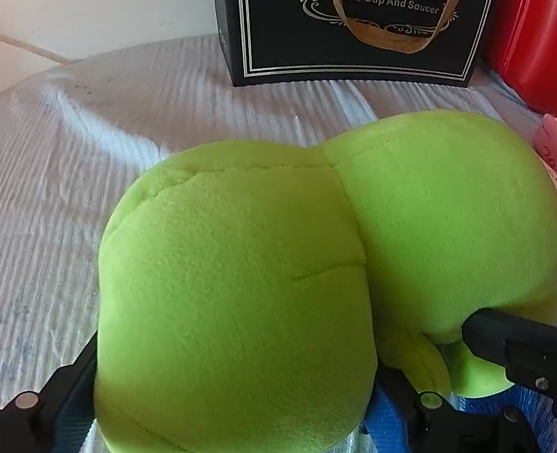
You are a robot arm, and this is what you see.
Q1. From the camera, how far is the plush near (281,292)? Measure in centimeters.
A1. 7.8 cm

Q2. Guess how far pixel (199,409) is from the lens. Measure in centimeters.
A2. 6.7 cm

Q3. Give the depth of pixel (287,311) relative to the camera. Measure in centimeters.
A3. 7.7 cm

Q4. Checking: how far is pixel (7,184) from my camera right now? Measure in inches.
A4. 8.2 in

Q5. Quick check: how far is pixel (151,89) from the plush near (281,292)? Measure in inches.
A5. 10.6 in

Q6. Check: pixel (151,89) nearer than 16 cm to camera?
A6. no

